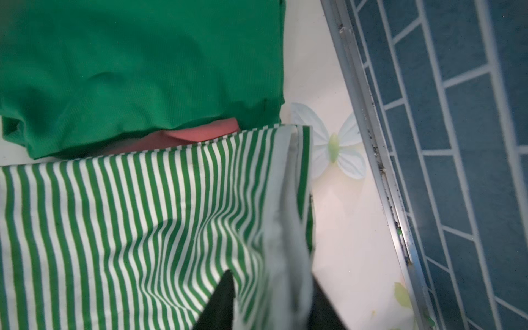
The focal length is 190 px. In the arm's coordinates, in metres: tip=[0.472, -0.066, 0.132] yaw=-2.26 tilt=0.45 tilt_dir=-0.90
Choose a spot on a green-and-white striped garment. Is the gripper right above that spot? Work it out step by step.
Green-and-white striped garment: at (125, 231)
Where the gripper would land: (256, 220)
Offset right in the image ≈ -0.122 m
Offset up in the image ≈ -0.006 m
Image right, in the arm's axes = (cos(yaw), sin(yaw)) = (cos(-2.26), sin(-2.26)) = (-0.636, -0.772)
Image up, in the arm's axes = (-sin(yaw), cos(yaw)) = (0.772, -0.636)
Move = offset right · image right + offset up · image up = -0.122 · (-0.636, -0.772) + (-0.006) · (0.772, -0.636) = (0.073, 0.098) m
New position = tip + move = (0.472, -0.066) + (0.073, 0.098) = (0.545, 0.032) m
Length of the move = √(0.073² + 0.098²) = 0.122 m
Lined up (within 0.02 m)? 0.122 ≥ 0.02, so no
